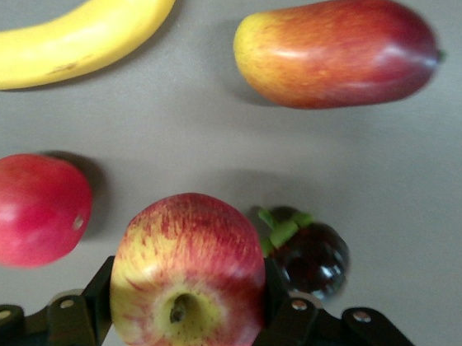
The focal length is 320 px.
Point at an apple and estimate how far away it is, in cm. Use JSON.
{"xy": [188, 273], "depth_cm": 12.1}
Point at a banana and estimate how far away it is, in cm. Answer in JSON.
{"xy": [73, 45], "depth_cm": 19.5}
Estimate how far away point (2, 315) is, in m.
0.10
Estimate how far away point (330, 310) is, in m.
0.28
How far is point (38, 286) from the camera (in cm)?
27.8
